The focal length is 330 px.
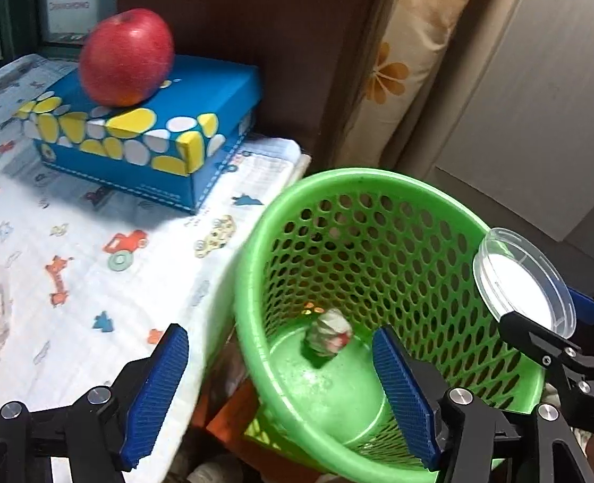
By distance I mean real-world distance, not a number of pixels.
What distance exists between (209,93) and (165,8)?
0.157 meters

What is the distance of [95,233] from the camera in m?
0.256

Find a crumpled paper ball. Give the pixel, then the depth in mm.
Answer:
(328,339), 398 mm

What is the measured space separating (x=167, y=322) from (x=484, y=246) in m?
0.223

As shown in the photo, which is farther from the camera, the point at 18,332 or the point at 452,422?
the point at 18,332

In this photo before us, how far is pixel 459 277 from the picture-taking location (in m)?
0.322

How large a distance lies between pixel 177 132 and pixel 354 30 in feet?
0.649

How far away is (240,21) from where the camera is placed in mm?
284

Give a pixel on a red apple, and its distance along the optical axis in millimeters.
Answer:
(127, 56), 198 millimeters

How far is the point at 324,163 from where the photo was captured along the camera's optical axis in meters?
0.430

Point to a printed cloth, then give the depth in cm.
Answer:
(77, 274), 22.8 cm

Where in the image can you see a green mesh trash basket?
(385, 199)

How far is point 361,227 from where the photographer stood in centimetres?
33.9

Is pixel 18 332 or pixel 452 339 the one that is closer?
pixel 18 332

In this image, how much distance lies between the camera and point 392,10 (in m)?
0.473

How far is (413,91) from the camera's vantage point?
22.89 inches

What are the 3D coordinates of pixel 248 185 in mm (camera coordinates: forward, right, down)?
(321, -48, -56)

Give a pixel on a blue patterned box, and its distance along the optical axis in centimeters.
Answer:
(151, 130), 22.1 centimeters

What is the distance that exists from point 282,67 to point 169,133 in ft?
0.532

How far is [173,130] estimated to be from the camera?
224mm

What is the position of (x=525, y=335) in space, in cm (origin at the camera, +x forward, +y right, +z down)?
(14.0, 12.4, 5.0)

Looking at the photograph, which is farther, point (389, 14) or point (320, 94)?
point (389, 14)
